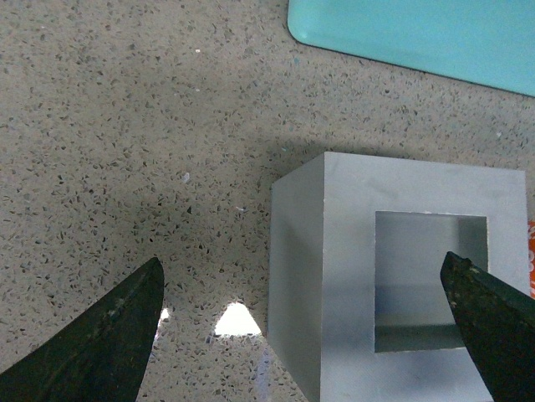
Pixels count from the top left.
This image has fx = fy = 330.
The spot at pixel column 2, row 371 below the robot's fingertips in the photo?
yes

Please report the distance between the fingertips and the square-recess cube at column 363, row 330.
roughly 3.4cm

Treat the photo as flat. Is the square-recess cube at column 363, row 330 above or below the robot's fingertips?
below

